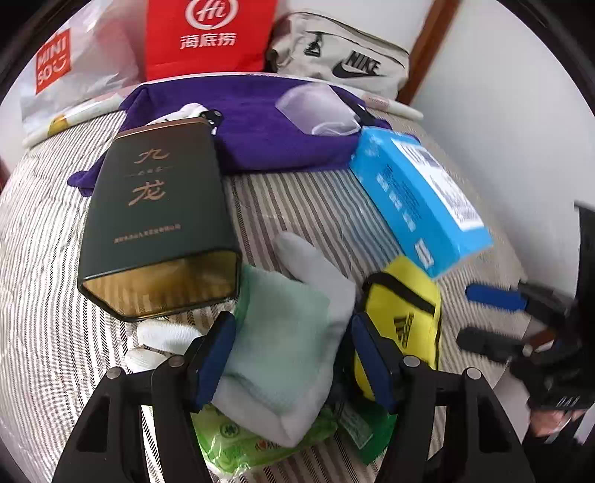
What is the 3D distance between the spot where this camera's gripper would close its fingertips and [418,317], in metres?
0.086

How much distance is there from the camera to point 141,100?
188mm

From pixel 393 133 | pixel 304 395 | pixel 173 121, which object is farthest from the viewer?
pixel 393 133

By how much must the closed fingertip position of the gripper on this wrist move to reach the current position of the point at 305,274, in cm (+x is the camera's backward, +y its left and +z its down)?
(-1.8, -0.8, -2.4)

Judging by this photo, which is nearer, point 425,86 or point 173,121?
point 173,121

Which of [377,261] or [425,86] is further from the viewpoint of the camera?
[425,86]

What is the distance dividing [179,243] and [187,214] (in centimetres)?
1.5

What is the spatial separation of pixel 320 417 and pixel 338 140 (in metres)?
0.230

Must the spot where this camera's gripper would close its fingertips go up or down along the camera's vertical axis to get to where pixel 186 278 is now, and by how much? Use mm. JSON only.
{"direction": "up", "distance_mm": 26}

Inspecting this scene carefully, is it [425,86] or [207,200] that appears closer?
[207,200]

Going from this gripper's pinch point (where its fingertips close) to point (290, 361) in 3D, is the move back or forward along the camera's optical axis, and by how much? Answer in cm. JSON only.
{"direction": "back", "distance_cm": 1.8}

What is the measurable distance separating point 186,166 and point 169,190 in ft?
0.062

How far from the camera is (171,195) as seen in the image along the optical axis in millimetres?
92

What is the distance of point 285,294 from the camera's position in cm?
13.1

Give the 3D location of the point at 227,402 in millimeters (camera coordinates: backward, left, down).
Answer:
(-90, 32, 69)

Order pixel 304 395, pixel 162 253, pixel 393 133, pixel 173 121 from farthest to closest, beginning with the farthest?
pixel 393 133 > pixel 173 121 > pixel 304 395 > pixel 162 253

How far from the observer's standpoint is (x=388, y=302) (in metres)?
0.137

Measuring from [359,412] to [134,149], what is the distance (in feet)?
0.683

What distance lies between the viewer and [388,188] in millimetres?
191

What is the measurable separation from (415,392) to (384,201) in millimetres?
182

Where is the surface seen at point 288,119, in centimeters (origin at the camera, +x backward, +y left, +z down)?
(-26.3, 0.7, -18.5)

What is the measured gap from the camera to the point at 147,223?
0.082m

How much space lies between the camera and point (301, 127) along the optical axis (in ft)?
0.819

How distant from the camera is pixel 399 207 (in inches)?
7.29

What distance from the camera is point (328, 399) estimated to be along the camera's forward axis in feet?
0.362

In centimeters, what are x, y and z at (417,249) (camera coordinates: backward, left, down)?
(-17.5, -10.6, -0.8)
